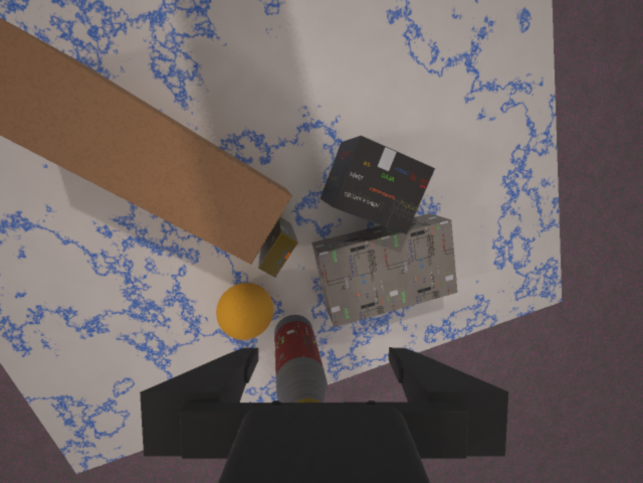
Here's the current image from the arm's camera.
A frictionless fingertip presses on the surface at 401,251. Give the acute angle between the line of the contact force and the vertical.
~0 degrees

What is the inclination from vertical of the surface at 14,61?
~90 degrees

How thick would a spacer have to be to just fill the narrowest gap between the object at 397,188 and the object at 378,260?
~0.2 in

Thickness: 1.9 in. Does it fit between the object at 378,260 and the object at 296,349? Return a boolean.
false

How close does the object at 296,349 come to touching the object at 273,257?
~3.2 in

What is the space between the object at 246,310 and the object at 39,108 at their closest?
~1.5 in

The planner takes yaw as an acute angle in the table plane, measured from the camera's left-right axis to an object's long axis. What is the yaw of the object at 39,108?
~32 degrees

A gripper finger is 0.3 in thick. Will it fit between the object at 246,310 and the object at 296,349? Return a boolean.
true

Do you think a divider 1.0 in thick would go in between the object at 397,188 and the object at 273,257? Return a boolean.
true

